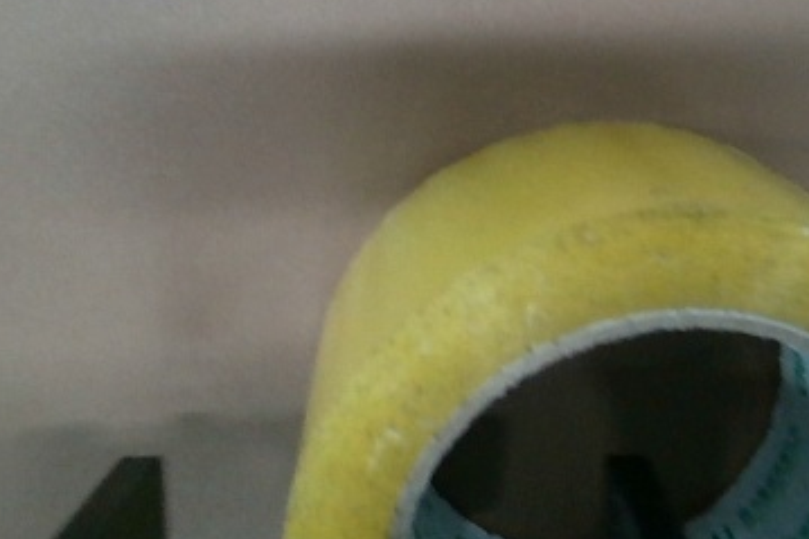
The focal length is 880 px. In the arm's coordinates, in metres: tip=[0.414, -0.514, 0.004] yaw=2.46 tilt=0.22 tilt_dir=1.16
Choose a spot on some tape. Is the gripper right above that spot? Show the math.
Tape: at (580, 242)
Going straight down, the gripper lands at: (384, 486)
Offset right in the image ~ 0.027 m
Offset up in the image ~ 0.065 m
Image right, in the arm's axes = (cos(yaw), sin(yaw)) = (cos(2.46), sin(2.46)) = (-0.777, 0.630)
Image up, in the arm's axes = (-sin(yaw), cos(yaw)) = (-0.630, -0.777)
Move = offset right * image right + offset up * image up = 0.027 * (-0.777, 0.630) + 0.065 * (-0.630, -0.777) = (-0.062, -0.033) m
New position = tip + move = (0.414, -0.514) + (-0.062, -0.033) = (0.352, -0.547) m
Distance to move = sqrt((-0.062)**2 + (-0.033)**2) = 0.070 m
Lined up (within 0.02 m)? 0.070 >= 0.02, so no
